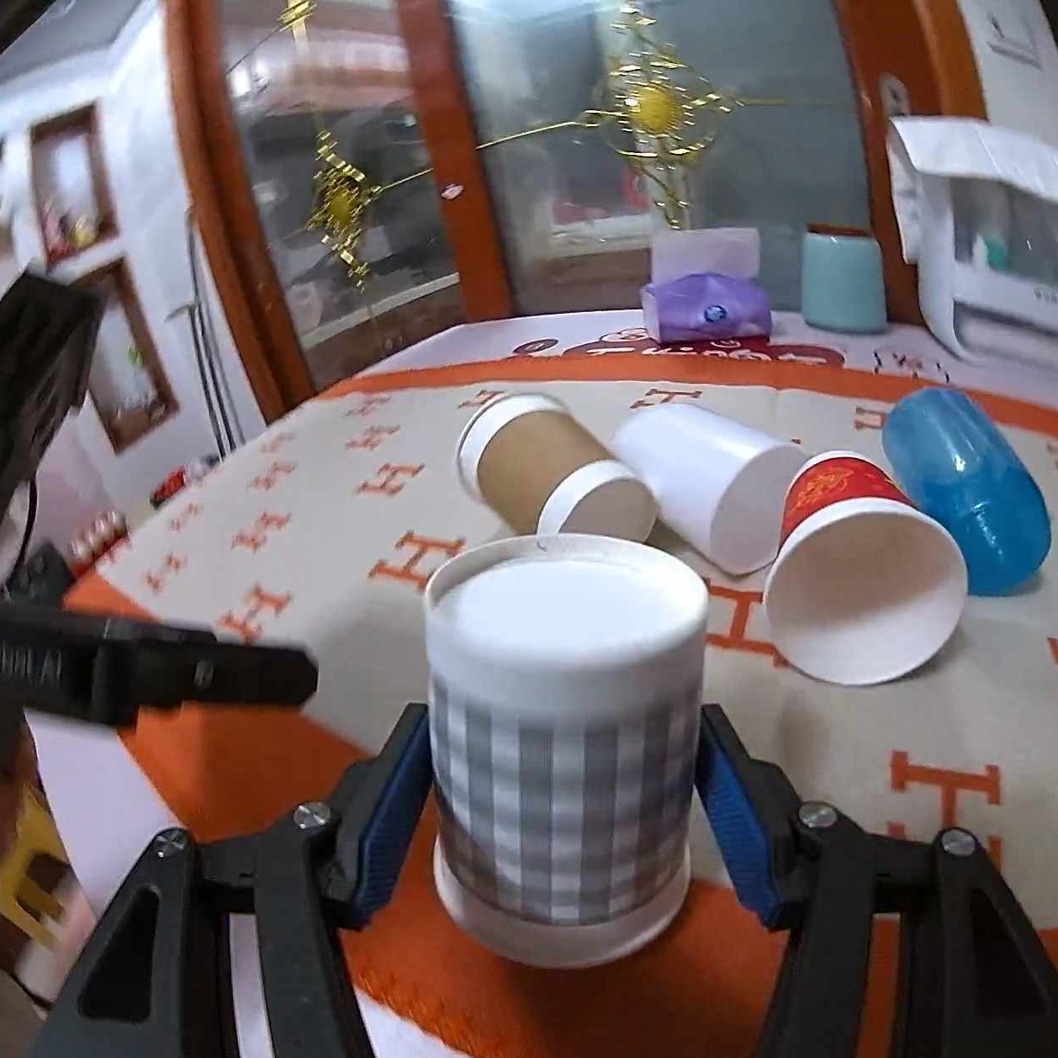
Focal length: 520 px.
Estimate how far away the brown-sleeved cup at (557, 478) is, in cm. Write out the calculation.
Physical span: about 5.4 cm
Edge pixels: (511, 527), (595, 439)
Span in pixels = sqrt((595 - 511)^2 + (527 - 439)^2) = 122 px
Distance from the camera = focal length * physical span / span in pixels = 520 * 5.4 / 122 = 23.0 cm
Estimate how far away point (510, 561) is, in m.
0.118
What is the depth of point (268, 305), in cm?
102.7
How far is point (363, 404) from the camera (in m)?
0.541
